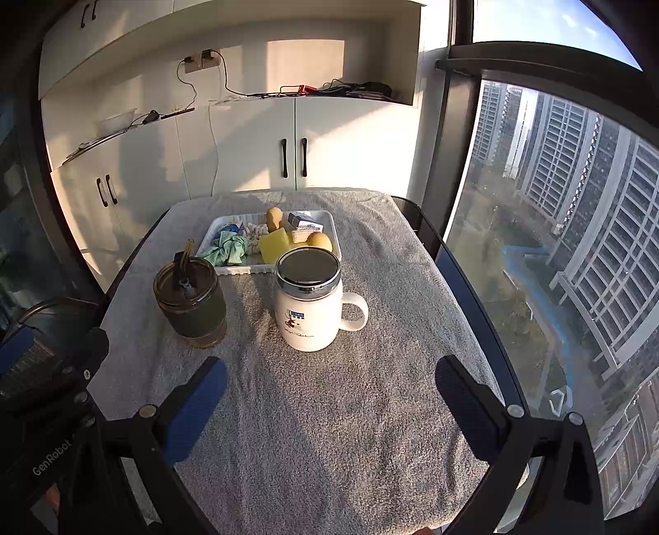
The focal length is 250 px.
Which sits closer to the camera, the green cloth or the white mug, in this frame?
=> The white mug
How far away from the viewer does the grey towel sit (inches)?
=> Roughly 10.1 inches
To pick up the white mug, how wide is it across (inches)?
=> Roughly 3.6 inches
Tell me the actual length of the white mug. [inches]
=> Roughly 5.1 inches
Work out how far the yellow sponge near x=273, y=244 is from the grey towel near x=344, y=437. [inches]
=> Roughly 13.3 inches
